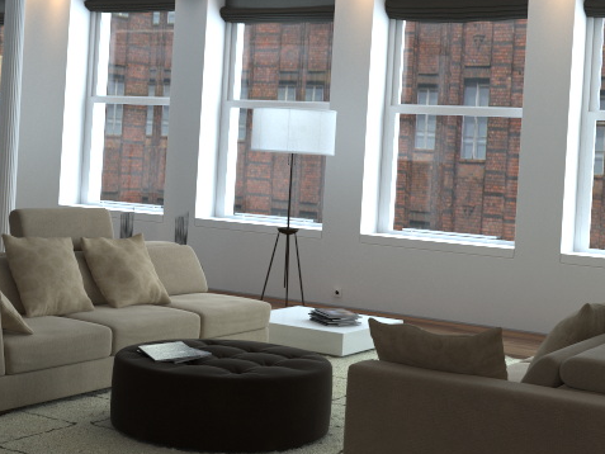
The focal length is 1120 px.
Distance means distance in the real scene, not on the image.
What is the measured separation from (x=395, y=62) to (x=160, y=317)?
15.1 ft

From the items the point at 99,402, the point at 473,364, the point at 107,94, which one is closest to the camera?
the point at 473,364

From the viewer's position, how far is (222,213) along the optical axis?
11221 millimetres

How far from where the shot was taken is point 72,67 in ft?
39.1

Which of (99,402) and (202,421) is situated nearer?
(202,421)

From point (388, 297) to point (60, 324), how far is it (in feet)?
14.7

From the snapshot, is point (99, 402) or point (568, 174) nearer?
point (99, 402)

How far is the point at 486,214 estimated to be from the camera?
32.1ft

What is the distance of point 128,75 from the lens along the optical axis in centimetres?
1187

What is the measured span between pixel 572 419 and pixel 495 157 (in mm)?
6167

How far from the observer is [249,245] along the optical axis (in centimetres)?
1067

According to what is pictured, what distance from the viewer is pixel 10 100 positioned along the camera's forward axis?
8.98 meters

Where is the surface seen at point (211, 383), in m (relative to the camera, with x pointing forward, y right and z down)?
(4.95, -0.40, 0.68)

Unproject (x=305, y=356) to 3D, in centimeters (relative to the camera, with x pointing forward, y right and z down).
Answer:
(558, 1, 64)

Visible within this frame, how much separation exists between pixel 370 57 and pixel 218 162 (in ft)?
6.93

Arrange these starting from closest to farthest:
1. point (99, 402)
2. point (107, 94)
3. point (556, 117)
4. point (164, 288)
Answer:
1. point (99, 402)
2. point (164, 288)
3. point (556, 117)
4. point (107, 94)

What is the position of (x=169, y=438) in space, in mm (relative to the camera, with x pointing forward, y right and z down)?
(4999, -583, 922)

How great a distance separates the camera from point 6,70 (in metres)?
8.97

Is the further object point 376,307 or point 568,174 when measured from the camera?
point 376,307

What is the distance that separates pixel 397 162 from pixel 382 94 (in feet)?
2.10

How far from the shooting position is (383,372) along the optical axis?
161 inches

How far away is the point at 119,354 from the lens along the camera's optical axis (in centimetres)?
537

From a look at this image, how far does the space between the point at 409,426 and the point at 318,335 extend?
3546mm
